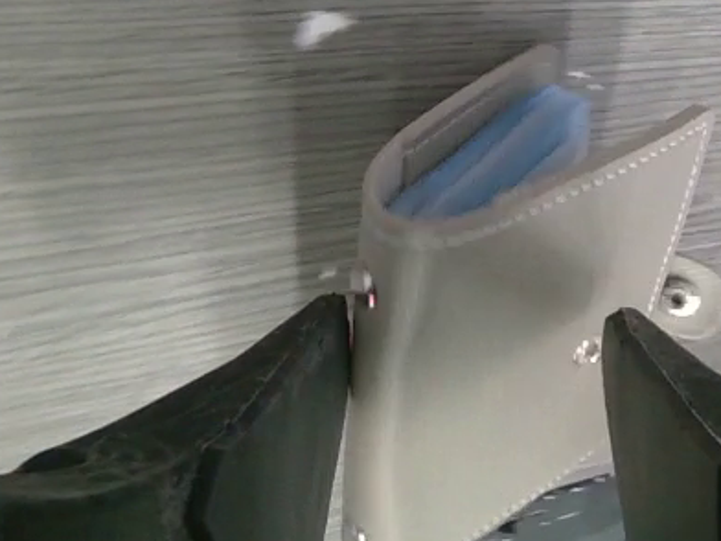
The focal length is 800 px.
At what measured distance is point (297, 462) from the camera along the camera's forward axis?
0.115 metres

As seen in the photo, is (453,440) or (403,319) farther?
(453,440)

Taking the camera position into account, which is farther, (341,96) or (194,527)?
(341,96)

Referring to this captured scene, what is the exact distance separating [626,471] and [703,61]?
0.114 metres

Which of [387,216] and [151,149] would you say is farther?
[151,149]

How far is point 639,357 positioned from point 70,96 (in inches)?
4.32

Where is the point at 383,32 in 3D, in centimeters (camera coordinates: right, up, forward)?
(0.5, 4.8, 15.9)

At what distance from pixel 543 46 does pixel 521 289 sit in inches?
2.50

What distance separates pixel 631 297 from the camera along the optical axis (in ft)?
0.515

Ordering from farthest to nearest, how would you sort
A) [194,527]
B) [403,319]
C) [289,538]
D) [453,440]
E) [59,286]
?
[59,286] > [453,440] > [403,319] > [289,538] > [194,527]

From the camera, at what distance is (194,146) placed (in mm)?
165

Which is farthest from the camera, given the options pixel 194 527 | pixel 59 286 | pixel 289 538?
pixel 59 286

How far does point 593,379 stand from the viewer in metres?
0.169

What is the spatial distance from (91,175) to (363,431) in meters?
0.072

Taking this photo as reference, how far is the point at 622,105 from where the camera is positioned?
0.617 ft

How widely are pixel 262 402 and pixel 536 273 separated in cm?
5.9

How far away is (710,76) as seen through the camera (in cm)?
19.0

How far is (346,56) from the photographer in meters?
0.161

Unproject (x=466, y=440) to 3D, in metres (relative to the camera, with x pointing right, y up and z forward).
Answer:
(0.022, -0.034, 0.160)

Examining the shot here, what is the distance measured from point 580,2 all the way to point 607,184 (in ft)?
0.184

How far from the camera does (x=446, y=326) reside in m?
0.137

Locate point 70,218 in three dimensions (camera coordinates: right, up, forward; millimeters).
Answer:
(-56, 11, 168)

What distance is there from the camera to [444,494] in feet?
0.547
